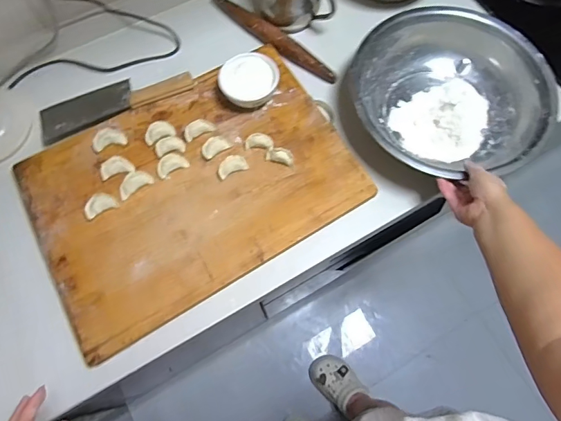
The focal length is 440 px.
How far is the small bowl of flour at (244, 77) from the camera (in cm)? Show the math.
Opposite edges: (217, 80), (279, 80)
Actual size ≈ 10.6 cm
Size in pixels = 279 − 217 = 62 px
Distance = focal length × actual size ÷ size in pixels = 440 × 10.6 ÷ 62 = 75.2 cm
